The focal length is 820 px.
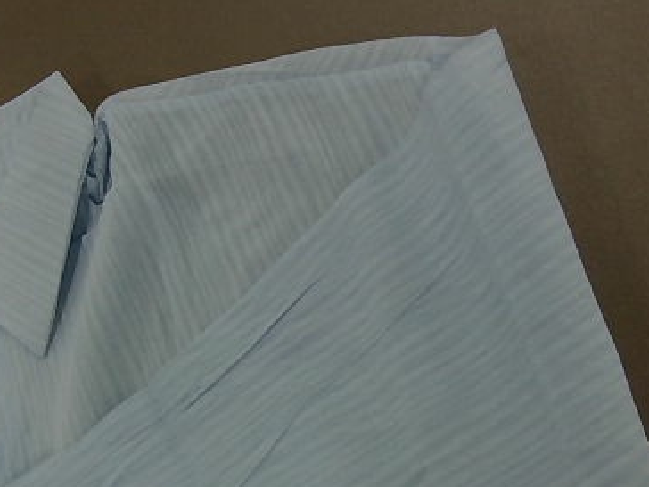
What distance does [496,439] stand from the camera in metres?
0.273

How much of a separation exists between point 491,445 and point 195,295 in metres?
0.132

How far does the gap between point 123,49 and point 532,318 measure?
8.57 inches

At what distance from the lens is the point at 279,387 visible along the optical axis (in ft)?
1.018

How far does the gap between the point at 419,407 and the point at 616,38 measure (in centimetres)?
14.6

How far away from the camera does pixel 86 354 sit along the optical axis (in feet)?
1.118

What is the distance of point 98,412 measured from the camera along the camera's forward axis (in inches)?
13.15

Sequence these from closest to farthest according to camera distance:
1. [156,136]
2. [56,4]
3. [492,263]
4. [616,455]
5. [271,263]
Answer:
[616,455], [492,263], [271,263], [156,136], [56,4]

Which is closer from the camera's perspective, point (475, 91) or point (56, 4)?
point (475, 91)

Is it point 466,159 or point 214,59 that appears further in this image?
point 214,59

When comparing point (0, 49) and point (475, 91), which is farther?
point (0, 49)

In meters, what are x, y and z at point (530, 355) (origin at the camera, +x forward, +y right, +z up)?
(0.273, 0.068, -0.037)

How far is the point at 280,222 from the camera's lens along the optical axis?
32.6cm

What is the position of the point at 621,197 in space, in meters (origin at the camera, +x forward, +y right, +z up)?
(0.285, 0.100, 0.015)

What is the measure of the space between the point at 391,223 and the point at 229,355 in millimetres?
82

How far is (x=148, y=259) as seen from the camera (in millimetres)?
340

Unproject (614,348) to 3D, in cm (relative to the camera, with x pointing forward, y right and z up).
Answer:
(26.6, 9.3, -3.4)

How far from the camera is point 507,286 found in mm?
281

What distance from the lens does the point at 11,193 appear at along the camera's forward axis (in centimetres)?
37.3

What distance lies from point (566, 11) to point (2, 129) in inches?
9.93

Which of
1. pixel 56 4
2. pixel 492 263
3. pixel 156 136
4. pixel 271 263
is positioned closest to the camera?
pixel 492 263

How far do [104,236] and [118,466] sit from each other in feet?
0.311

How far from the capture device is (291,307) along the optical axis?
1.038ft
